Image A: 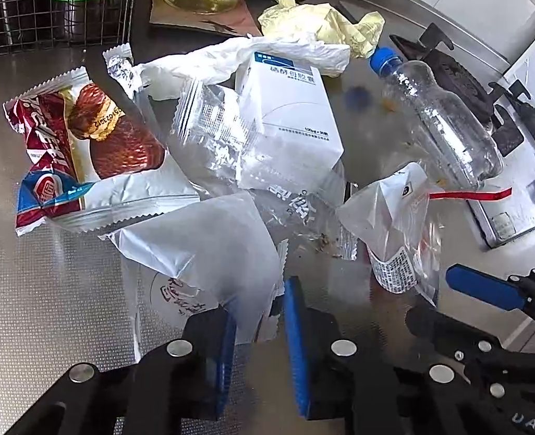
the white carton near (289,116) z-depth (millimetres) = 150
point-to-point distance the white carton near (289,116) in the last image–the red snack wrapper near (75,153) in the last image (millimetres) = 103
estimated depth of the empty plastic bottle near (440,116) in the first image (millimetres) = 224
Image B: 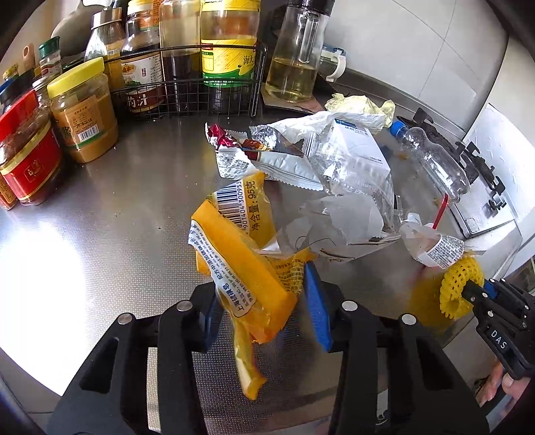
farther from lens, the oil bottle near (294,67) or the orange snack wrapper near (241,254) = oil bottle
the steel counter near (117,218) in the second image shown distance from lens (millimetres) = 132
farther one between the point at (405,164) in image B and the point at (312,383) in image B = point at (405,164) in image B
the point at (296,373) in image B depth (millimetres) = 95
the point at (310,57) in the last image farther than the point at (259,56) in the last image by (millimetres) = 53
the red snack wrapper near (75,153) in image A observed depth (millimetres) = 126
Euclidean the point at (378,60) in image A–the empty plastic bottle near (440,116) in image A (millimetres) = 84
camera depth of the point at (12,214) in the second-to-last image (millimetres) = 119
